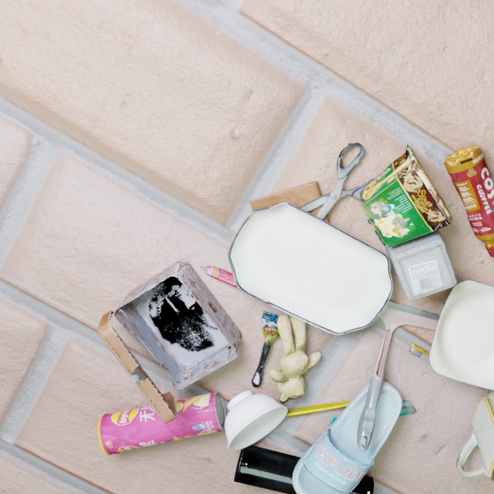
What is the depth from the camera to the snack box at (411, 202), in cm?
100.6
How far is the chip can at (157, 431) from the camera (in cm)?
116.1
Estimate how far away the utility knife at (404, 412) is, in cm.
118.4
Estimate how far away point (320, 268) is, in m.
1.03
